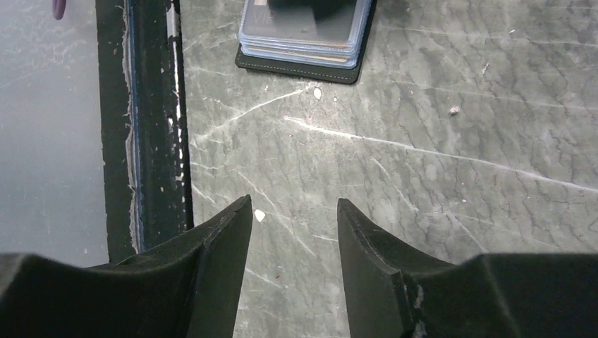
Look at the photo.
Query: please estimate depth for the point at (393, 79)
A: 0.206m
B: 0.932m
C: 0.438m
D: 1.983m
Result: A
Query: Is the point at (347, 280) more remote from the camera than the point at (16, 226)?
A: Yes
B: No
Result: B
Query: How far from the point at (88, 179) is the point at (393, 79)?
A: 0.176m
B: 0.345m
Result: B
